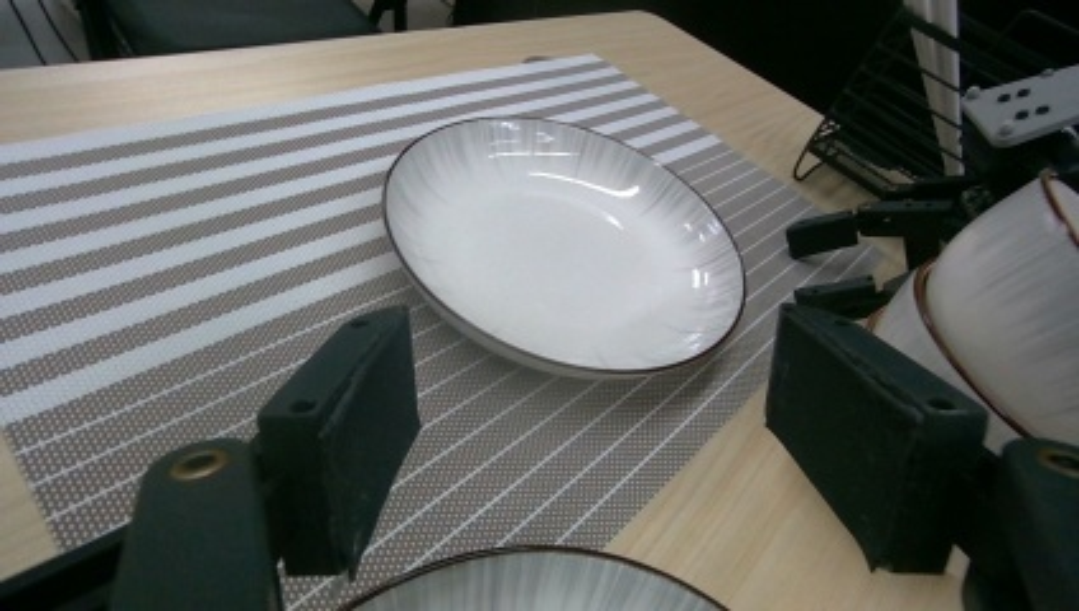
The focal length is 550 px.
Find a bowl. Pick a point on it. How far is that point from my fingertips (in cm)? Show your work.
Where the fingertips would meet: pixel (587, 341), depth ≈ 11.4 cm
Bowl: pixel (568, 250), depth ≈ 29.8 cm
Forward = object depth - fingertip depth = 29.8 - 11.4 = 18.4 cm
Right of the fingertips ≈ 0.6 cm
Down from the fingertips ≈ -3.7 cm
Total distance = sqrt(forward^2 + right^2 + down^2) = sqrt(18.4^2 + 0.6^2 + (-3.7)^2) = 18.8 cm
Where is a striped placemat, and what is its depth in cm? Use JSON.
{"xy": [197, 255], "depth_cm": 23.7}
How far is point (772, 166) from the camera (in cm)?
44.3
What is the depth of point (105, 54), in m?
0.721
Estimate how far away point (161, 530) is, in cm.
5.4
